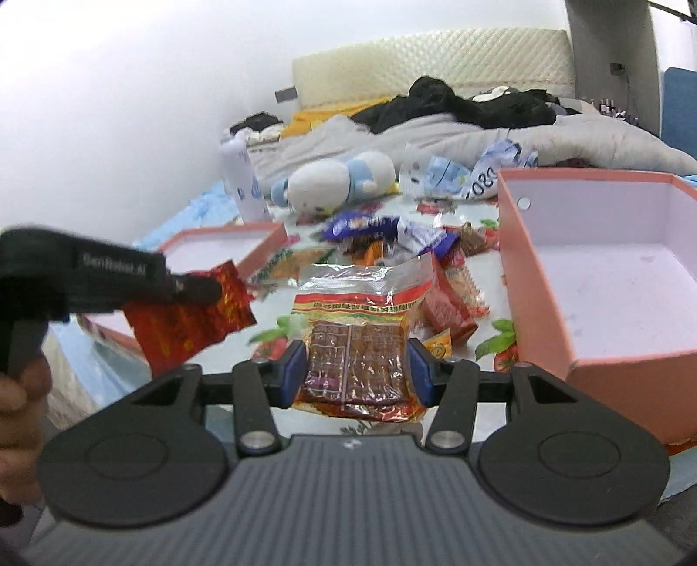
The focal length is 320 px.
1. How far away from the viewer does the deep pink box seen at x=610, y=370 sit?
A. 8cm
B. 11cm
B.
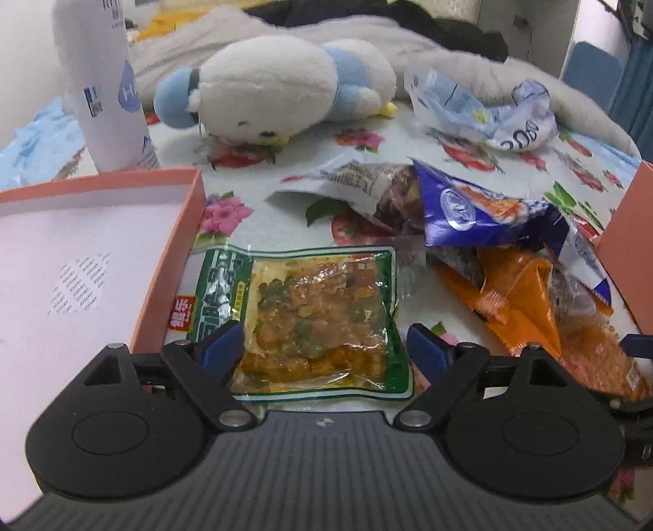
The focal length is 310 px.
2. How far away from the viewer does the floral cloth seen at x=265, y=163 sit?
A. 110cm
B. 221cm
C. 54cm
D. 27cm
D.
